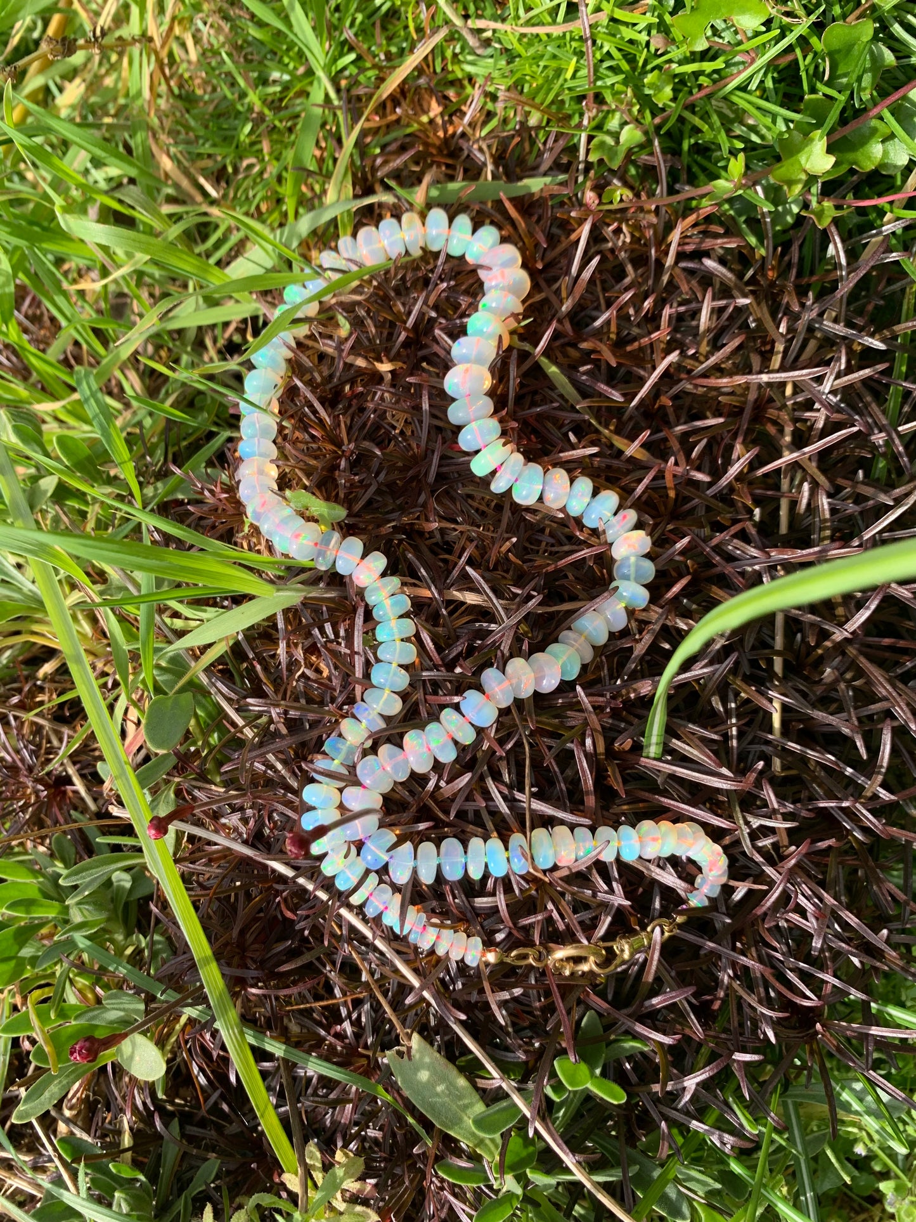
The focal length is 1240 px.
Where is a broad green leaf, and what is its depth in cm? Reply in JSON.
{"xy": [441, 1094], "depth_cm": 21.3}
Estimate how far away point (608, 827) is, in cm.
21.6
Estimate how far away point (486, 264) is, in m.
0.231
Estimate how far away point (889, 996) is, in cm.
22.7
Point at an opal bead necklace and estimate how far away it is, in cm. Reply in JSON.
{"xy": [395, 623], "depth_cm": 22.0}
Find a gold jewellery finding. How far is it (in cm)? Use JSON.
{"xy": [586, 952], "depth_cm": 20.7}
